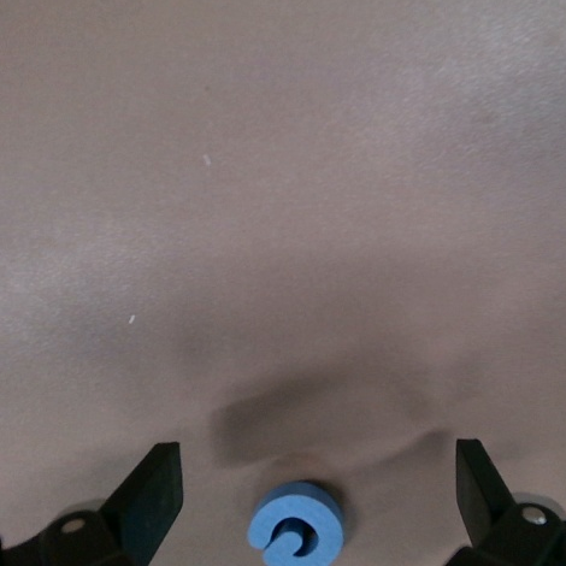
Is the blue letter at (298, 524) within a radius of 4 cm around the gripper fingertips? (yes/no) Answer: Yes.
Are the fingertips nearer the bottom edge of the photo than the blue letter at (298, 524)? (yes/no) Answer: No.
